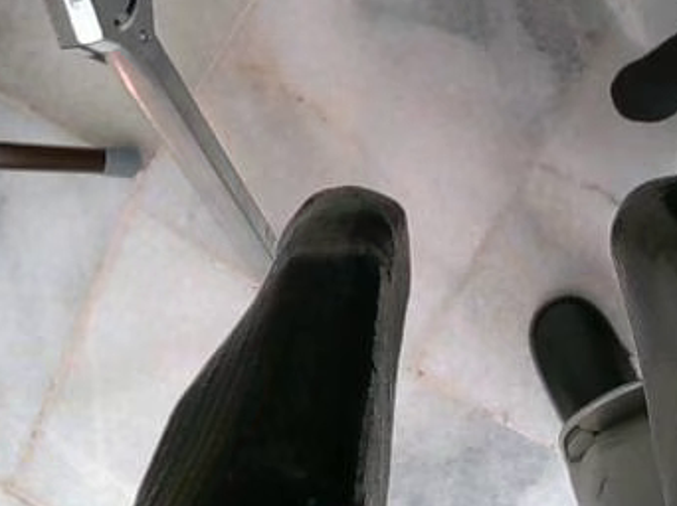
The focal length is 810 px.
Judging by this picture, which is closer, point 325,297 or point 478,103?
point 325,297

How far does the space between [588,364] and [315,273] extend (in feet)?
1.77

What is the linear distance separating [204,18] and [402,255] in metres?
0.62

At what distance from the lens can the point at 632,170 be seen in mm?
617

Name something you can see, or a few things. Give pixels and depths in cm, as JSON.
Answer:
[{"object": "floor", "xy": [0, 299], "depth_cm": 72.7}]

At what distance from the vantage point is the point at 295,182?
0.67 meters

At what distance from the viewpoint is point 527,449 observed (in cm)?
64.9

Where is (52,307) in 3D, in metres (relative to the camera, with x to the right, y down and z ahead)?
(-0.234, 0.044, 0.718)

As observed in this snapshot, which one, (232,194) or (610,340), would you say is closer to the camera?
(232,194)

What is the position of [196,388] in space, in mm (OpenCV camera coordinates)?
(-11, 11, 70)

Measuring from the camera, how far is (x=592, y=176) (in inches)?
24.54

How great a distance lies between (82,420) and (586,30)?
0.53 metres

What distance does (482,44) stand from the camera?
63.3 cm

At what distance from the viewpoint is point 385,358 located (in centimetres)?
7.6

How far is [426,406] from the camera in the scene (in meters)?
0.66

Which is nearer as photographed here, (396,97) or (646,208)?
(646,208)

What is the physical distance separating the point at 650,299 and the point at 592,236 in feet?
1.86

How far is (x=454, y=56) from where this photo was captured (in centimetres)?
63.8
